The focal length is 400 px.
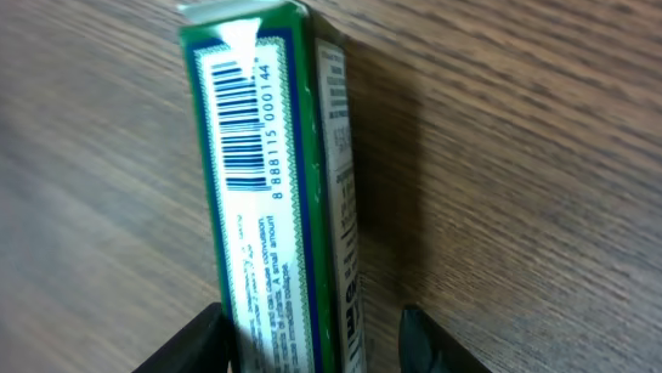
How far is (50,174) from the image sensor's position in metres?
0.135

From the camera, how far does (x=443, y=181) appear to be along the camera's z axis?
96 millimetres

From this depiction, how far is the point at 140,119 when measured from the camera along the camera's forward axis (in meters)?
0.118

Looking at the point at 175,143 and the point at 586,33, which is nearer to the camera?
the point at 586,33

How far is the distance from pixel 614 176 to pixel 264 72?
76 millimetres

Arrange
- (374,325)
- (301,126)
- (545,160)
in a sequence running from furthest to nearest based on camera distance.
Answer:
(374,325)
(545,160)
(301,126)

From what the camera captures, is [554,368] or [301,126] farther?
[554,368]

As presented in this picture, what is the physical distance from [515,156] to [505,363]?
0.172 feet

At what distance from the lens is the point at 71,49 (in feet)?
0.397

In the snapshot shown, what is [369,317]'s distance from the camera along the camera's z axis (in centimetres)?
10.9

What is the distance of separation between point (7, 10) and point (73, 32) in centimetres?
3.0

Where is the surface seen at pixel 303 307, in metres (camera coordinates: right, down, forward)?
(-0.005, 0.023, 0.075)

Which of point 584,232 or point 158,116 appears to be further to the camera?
point 158,116

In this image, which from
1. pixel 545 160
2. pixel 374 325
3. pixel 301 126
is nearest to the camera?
pixel 301 126

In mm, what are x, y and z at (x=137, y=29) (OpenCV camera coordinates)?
(-57, -46, 112)

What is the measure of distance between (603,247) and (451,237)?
0.104ft

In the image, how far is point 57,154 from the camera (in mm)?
132

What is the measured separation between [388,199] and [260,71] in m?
0.049

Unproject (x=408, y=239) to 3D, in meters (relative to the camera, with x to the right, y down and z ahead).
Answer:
(0.020, 0.014, 0.101)

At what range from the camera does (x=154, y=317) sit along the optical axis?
134 millimetres

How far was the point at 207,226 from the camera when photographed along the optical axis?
119 mm

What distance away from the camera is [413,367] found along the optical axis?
83 millimetres

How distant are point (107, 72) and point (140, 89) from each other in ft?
0.044
